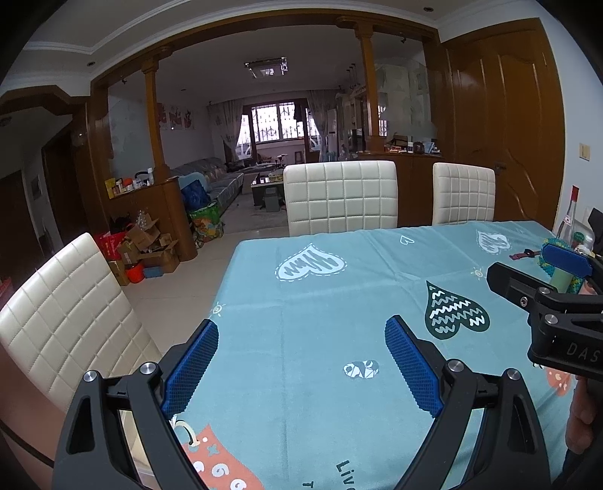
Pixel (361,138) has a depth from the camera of 12.9 feet.
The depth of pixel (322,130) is 16.6 feet.
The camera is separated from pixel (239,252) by 2.1 feet.
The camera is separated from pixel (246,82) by 12.1 feet.
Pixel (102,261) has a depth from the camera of 1.4 feet.
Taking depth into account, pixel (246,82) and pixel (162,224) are 12.0 feet apart.
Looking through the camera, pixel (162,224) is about 6.6 feet away.
